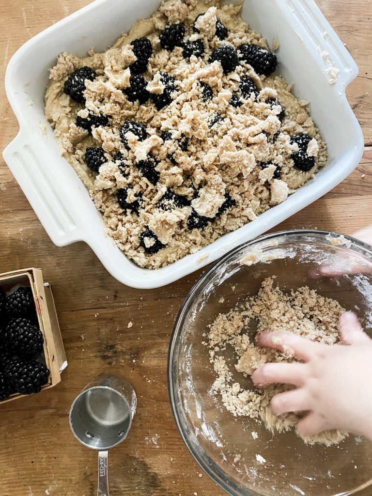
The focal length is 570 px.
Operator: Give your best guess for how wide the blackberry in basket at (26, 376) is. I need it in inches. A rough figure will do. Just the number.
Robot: 1
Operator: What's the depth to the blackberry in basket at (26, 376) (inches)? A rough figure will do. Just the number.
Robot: 16
